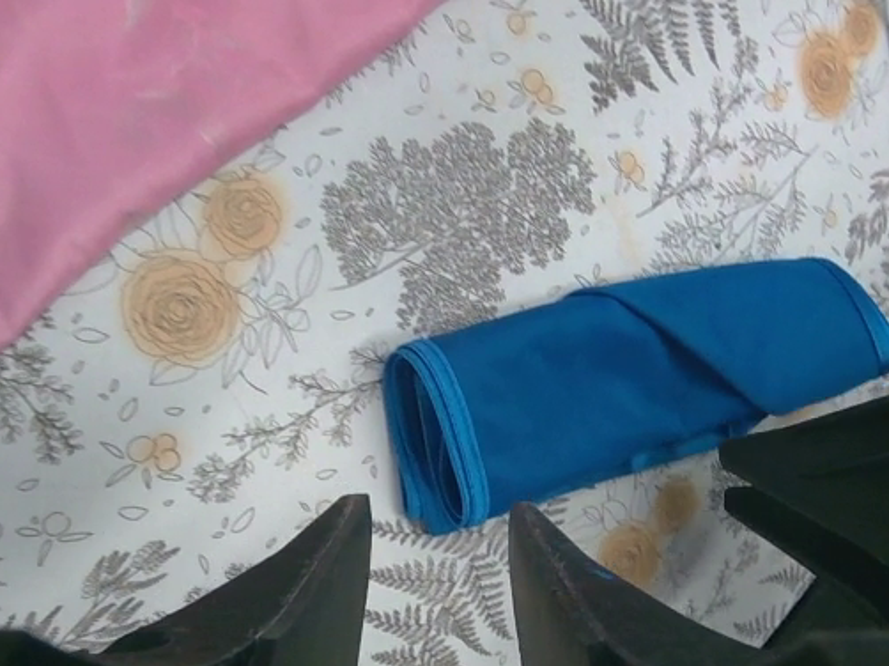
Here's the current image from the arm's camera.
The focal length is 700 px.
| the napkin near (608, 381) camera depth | 11.8 inches |
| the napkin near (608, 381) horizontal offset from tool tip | right 2.8 inches |
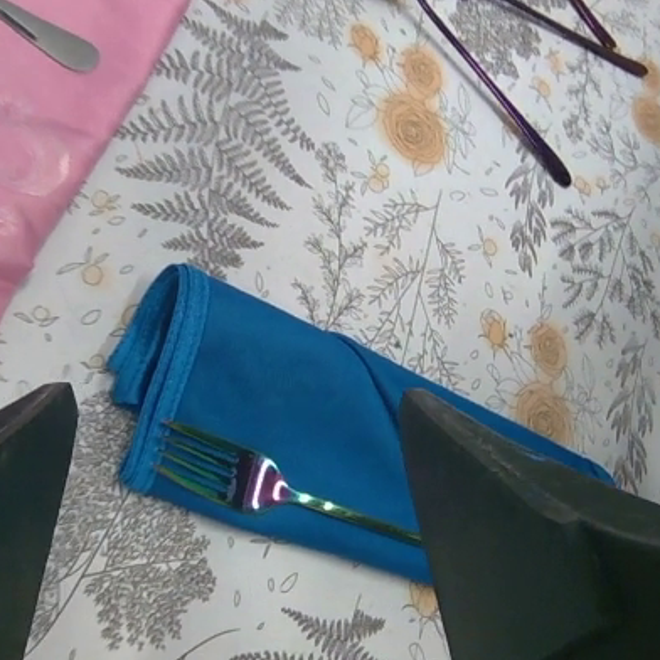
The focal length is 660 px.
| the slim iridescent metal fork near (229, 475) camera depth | 10.0 inches |
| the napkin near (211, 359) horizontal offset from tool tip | left 0.4 inches |
